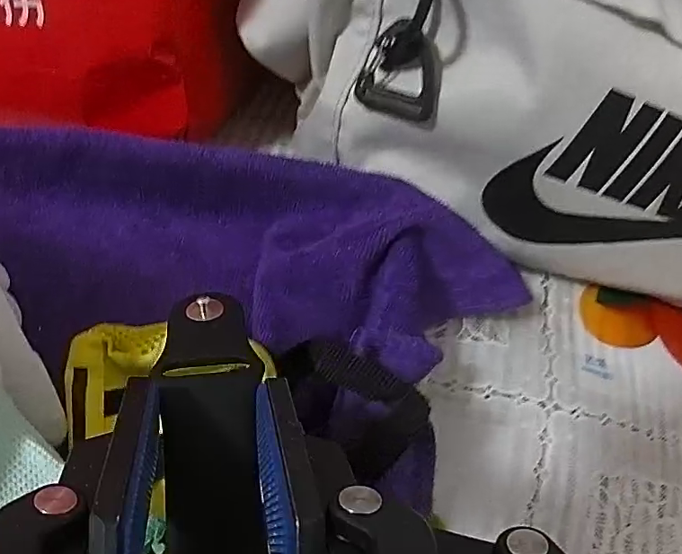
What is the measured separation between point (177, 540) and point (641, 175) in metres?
0.201

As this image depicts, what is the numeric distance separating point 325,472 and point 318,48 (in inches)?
7.42

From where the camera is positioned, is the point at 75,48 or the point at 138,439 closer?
the point at 138,439

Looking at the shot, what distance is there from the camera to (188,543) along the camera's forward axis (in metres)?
0.103

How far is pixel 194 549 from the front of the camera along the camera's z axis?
0.336ft

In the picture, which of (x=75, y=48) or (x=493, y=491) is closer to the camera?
(x=493, y=491)

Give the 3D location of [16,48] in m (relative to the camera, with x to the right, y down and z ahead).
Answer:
(-0.155, -0.115, 0.222)

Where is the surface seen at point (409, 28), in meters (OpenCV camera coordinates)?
(0.030, -0.093, 0.195)

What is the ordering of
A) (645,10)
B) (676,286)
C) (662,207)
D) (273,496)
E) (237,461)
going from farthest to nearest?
(676,286), (662,207), (645,10), (237,461), (273,496)

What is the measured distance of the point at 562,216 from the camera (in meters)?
0.213

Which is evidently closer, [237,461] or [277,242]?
[237,461]

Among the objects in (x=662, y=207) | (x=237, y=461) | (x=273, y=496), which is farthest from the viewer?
(x=662, y=207)

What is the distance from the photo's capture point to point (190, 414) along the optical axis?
112mm

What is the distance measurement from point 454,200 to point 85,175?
16.2cm

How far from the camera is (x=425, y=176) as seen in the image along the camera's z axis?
221 mm

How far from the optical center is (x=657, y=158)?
0.620ft

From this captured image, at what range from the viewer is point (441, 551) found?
2.96 inches

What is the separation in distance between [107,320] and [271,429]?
130 mm

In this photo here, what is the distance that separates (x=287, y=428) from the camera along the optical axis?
98 millimetres

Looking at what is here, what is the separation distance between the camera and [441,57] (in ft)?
0.640

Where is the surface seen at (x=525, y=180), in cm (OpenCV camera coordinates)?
(7.4, -3.6, 20.8)

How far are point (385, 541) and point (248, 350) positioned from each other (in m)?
0.066

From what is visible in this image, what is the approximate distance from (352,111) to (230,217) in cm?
6.8
